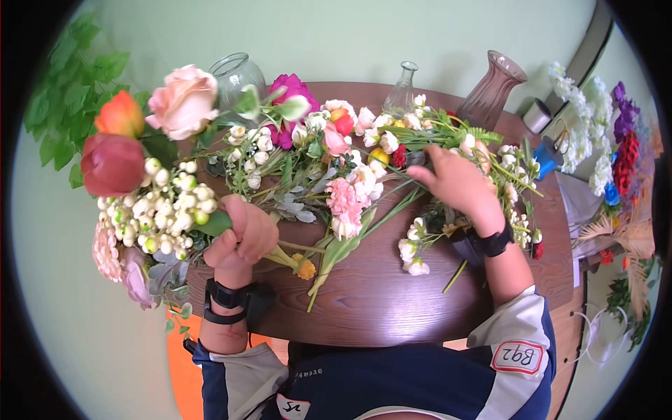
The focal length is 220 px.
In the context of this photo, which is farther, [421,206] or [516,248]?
[421,206]

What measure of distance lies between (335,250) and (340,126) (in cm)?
22.2

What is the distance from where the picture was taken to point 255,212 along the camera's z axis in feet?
0.664

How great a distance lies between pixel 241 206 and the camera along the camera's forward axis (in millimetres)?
186

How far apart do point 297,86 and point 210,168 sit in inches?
9.90

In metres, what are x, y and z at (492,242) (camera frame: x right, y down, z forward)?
(0.205, 0.048, 0.238)

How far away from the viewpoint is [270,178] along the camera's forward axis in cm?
40.2

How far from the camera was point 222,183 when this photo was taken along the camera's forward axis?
39.0 centimetres

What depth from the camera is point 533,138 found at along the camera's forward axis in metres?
0.490

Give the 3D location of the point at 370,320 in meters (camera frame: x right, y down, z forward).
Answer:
(0.045, 0.181, 0.307)

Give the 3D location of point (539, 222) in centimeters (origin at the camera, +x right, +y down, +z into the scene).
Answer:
(50.6, 4.0, 37.4)

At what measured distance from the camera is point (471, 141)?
30.0cm

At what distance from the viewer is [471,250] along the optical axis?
27.8 cm

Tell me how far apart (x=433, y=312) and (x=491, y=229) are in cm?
17.1

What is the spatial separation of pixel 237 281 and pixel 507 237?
1.185 feet

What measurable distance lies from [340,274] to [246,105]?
28.7cm

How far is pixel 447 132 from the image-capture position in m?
0.377

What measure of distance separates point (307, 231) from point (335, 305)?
0.135m

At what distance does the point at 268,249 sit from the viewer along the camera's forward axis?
0.716 ft
